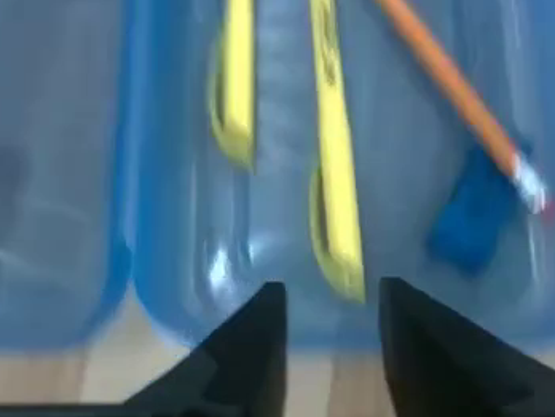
Tell me how far into the scene point 142,55 sits, measured from the camera. Tell me briefly.
The picture puts point 142,55 at a depth of 20.8 cm.
Under 30 cm from the camera, point 129,357?
Yes
Estimate depth: point 439,114. Tell me briefly.
The depth of point 439,114 is 19.6 cm.
Depth of point 314,408 from the viewer? Tell me briefly.
The depth at point 314,408 is 17.7 cm.
Distance of point 431,80 from the lens? Tell me briefly.
Point 431,80 sits 19.9 cm from the camera.
I'd like the distance from the camera to point 177,168. Tell me briefly.
The distance between the lens and point 177,168 is 19.7 cm.
Is it more than 40 cm from the camera to point 338,305?
No
